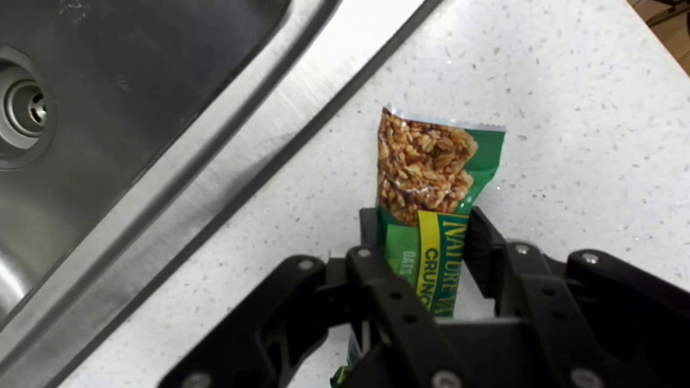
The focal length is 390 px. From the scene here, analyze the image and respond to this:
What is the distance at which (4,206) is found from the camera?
1.231 feet

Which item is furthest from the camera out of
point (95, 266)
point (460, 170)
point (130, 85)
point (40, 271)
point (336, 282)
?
point (40, 271)

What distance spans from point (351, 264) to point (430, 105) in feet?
0.356

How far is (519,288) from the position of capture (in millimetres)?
102

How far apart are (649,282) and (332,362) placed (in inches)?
6.62

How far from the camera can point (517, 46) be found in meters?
0.189

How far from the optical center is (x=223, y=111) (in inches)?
8.24

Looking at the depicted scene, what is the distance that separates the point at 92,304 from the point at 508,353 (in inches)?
9.50

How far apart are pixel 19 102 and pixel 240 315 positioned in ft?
1.471

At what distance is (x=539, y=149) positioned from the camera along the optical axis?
198 mm

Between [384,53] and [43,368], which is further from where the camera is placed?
[43,368]

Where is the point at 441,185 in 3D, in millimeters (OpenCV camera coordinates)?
(35, -2, 150)

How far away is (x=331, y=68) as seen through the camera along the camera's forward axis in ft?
0.643

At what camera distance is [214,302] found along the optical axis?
0.756 ft

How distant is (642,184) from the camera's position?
0.196 metres

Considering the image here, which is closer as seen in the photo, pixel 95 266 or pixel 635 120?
pixel 635 120

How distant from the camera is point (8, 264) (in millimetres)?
370

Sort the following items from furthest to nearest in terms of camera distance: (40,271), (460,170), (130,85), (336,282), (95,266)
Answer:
(40,271) > (130,85) > (95,266) > (460,170) > (336,282)

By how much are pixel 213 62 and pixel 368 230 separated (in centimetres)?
24.4

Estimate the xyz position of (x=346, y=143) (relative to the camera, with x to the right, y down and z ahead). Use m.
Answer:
(-0.001, -0.024, 0.206)

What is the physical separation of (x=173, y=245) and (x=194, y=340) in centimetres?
6.2

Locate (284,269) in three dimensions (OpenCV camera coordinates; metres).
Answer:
(-0.019, 0.024, 0.119)

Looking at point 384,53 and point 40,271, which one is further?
point 40,271
